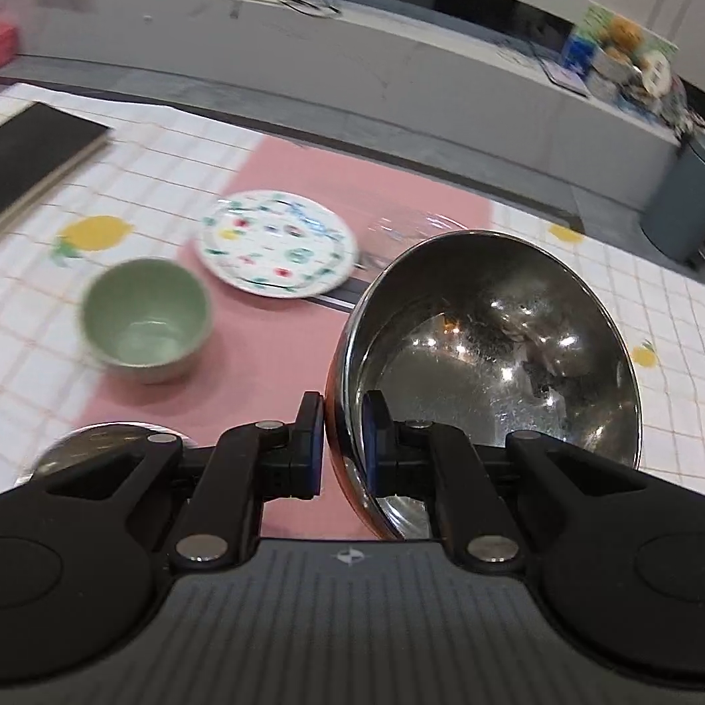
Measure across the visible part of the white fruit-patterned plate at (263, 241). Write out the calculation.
Physical span ≈ 14.6 cm
Edges: (201, 229), (356, 260)
Apparent span = √((356 − 201)² + (260 − 229)²) = 158 px
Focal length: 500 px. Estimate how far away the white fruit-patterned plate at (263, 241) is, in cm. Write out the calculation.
Distance from the camera = focal length × physical span ÷ apparent span = 500 × 14.6 ÷ 158 = 46.2 cm
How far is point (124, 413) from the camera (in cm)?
31.6
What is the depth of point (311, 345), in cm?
39.3
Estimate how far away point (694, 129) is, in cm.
134.9
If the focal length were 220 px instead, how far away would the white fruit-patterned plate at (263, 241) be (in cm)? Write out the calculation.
Distance from the camera = focal length × physical span ÷ apparent span = 220 × 14.6 ÷ 158 = 20.3 cm
